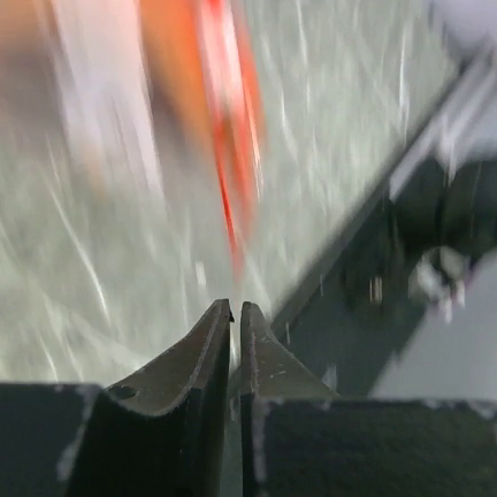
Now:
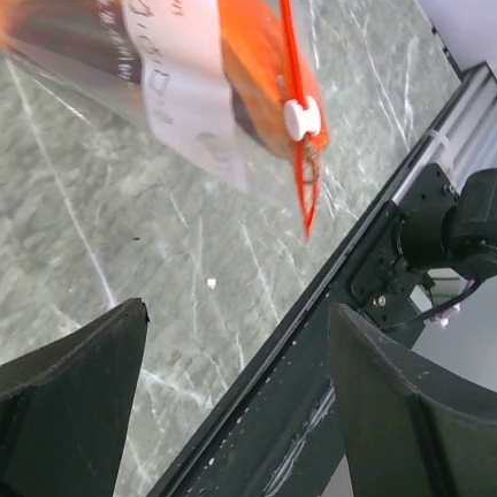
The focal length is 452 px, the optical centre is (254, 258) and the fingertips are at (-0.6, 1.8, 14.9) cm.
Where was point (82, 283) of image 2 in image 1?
[72, 277]
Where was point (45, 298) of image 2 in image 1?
[37, 291]
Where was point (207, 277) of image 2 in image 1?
[196, 266]
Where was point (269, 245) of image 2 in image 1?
[259, 234]
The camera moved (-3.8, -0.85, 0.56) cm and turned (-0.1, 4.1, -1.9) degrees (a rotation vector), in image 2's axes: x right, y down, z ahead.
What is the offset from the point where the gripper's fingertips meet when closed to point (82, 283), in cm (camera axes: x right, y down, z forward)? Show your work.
In image 1: (72, 277)
Lens distortion: small
With the camera's turn undone = (72, 277) rotated by (0.1, -4.1, 1.9) degrees = (33, 270)
Parallax in x = 33 - 82 = -49 px
Pixels from centre = 33 - 254 = -221 px
Depth = (focal length * move right - pixels from centre * move ahead) / parallax = (452 * (-3.8) - (-221) * 0.56) / (-49) = (-1717.6 - (-123.76)) / (-49) = -1593.84 / (-49) = 32.5 cm
Right of the camera ≈ -12.5 cm
Down from the camera ≈ 1.8 cm
Offset = (right, down, depth) - fingertips = (-12.5, 1.8, 32.5) - (-0.6, 1.8, 14.9) = (-11.9, 0.0, 17.6) cm
If I closed now, would that point be between the fingertips? no
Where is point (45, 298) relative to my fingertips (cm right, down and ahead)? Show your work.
In image 1: (37, 291)
Lens distortion: small
With the camera's turn undone = (37, 291) rotated by (0.1, -4.1, 1.9) degrees = (-5, 283)
Parallax in x = -5 - 45 = -50 px
Pixels from centre = -5 - 254 = -259 px
Depth = (focal length * move right - pixels from centre * move ahead) / parallax = (452 * (-3.8) - (-259) * 0.56) / (-50) = (-1717.6 - (-145.04)) / (-50) = -1572.56 / (-50) = 31.5 cm
Right of the camera ≈ -14.8 cm
Down from the camera ≈ 2.8 cm
Offset = (right, down, depth) - fingertips = (-14.8, 2.8, 31.5) - (-0.6, 1.8, 14.9) = (-14.2, 1.0, 16.6) cm
If I closed now, would that point be between the fingertips? no
